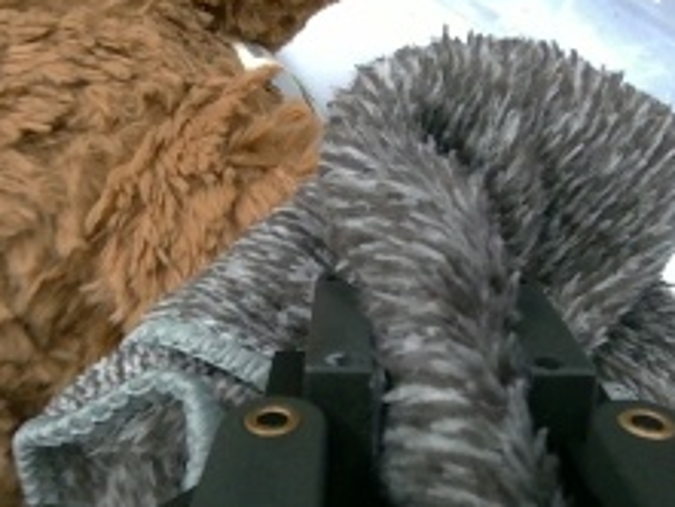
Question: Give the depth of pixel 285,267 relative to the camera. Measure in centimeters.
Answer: 10.7 centimeters

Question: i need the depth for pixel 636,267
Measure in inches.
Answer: 4.1 inches

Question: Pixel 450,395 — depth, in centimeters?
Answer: 7.3 centimeters

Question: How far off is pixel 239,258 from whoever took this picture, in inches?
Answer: 4.4 inches

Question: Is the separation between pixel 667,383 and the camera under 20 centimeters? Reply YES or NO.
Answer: YES

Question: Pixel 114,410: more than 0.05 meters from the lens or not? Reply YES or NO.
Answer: YES

